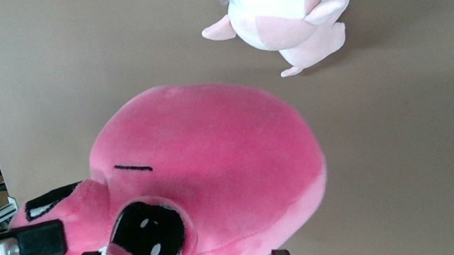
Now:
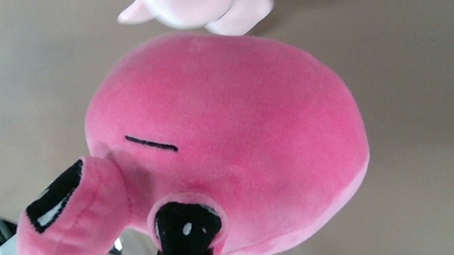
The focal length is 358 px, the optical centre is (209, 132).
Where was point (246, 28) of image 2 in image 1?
[318, 58]
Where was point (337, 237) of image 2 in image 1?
out of view
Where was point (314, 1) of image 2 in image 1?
[387, 41]
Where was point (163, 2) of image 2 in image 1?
[251, 24]
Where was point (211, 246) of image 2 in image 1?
on the gripper
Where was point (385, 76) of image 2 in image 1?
[451, 123]
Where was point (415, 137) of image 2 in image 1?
out of view
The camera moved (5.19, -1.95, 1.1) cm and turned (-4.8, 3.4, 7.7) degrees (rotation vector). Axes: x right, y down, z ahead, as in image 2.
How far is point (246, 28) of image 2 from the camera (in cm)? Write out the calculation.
In image 1: (318, 58)
Lens distortion: small
Without the rotation = (318, 58) rotated by (4.8, -3.4, -7.7) degrees = (284, 15)
Disparity in x = 284 - 246 = 38 px
Pixels from centre = 284 - 209 = 75 px
Depth = (focal length * move right - pixels from centre * move ahead) / disparity = (358 * 5.19 - 75 * 1.1) / 38 = (1858.02 - 82.5) / 38 = 1775.52 / 38 = 46.7 cm
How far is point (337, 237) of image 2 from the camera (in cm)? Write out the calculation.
In image 1: out of view, so can't triangulate
Estimated depth ≈ 63.6 cm
